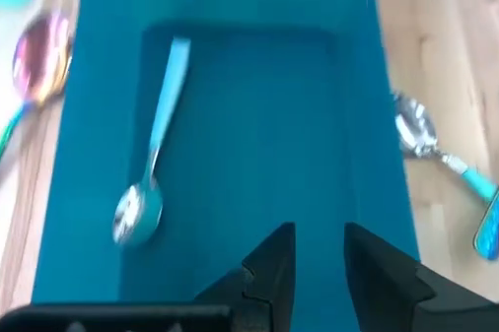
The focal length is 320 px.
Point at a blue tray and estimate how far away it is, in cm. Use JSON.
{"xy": [281, 154], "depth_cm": 24.3}
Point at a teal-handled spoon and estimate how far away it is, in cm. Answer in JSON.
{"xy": [414, 126], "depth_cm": 24.8}
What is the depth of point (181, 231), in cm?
21.9
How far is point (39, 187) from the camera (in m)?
0.218
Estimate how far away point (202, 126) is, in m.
0.242
